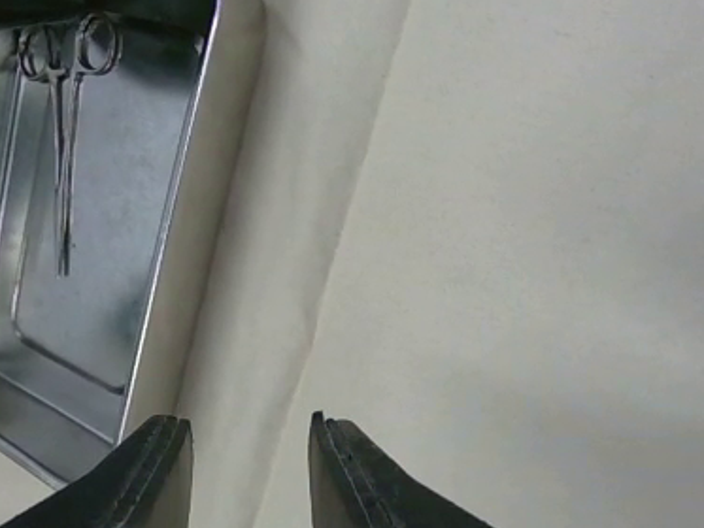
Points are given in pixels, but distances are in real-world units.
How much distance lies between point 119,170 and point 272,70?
0.091m

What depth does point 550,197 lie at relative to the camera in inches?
10.35

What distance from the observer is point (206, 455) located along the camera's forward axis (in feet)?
1.075

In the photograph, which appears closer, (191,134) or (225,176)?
(191,134)

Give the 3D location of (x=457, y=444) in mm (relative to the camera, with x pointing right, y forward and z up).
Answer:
(39, 278, -67)

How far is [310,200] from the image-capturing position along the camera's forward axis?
0.300 meters

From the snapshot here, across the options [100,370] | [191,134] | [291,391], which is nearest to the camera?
[191,134]

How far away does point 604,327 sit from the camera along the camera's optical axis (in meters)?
0.256

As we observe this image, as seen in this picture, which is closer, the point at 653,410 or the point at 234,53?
the point at 653,410

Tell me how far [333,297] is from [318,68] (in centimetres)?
8.9

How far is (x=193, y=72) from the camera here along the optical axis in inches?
12.65

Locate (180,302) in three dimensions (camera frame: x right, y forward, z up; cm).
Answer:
(-7.1, 30.3, -1.6)

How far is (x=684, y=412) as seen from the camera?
0.812 feet

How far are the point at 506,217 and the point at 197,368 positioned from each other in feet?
0.488

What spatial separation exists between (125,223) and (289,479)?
0.141 m

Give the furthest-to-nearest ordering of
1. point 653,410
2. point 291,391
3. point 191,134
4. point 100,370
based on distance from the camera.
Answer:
point 100,370
point 291,391
point 191,134
point 653,410

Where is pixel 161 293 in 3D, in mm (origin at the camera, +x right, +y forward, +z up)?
(-76, 289, -12)

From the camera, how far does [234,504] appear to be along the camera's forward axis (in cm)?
32.2

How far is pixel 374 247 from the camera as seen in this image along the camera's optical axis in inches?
11.40

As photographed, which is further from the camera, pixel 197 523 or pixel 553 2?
pixel 197 523

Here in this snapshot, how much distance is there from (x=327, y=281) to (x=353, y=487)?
0.200 metres

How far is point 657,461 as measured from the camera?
0.824 ft

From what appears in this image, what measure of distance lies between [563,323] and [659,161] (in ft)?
0.193
